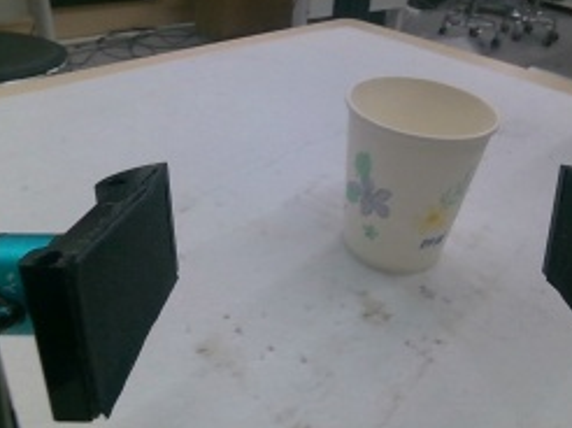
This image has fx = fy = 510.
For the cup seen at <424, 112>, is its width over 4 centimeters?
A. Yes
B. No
A. Yes
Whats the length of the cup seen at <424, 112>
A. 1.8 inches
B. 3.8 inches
B. 3.8 inches
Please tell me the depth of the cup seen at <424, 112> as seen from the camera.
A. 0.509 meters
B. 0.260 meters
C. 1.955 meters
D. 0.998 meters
B. 0.260 meters
